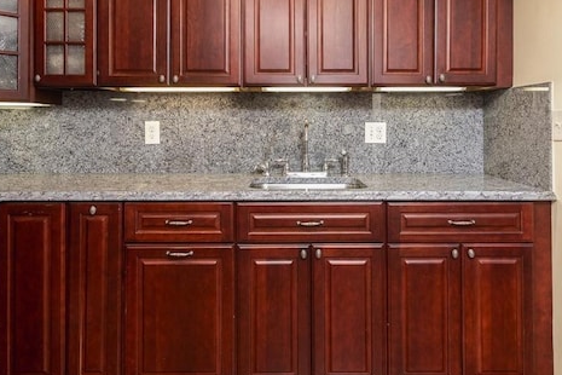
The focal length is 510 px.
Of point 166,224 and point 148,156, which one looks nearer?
point 166,224

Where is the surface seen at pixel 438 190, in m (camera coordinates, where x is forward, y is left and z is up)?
(2.06, -0.64, -0.01)

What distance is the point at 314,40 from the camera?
239 centimetres

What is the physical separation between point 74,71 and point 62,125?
44 centimetres

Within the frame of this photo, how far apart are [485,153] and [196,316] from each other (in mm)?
1700

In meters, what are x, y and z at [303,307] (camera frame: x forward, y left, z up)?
(2.10, -0.10, -0.49)

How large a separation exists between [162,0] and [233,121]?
0.71 m

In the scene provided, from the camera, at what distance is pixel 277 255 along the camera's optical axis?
2101 millimetres

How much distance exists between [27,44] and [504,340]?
99.4 inches

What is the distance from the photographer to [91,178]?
2.61 meters

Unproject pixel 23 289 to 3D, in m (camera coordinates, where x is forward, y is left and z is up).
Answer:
(2.17, 1.04, -0.41)

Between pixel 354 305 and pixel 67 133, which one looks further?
pixel 67 133

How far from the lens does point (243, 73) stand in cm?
244

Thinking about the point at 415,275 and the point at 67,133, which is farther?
the point at 67,133

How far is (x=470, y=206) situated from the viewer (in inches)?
80.4

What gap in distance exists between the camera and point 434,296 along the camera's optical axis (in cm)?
207

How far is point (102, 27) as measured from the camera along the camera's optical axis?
2.45 metres

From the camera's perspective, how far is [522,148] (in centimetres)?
226

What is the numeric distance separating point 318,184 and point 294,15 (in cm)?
85

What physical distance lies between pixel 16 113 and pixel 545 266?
2.74m

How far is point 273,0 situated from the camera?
7.88ft
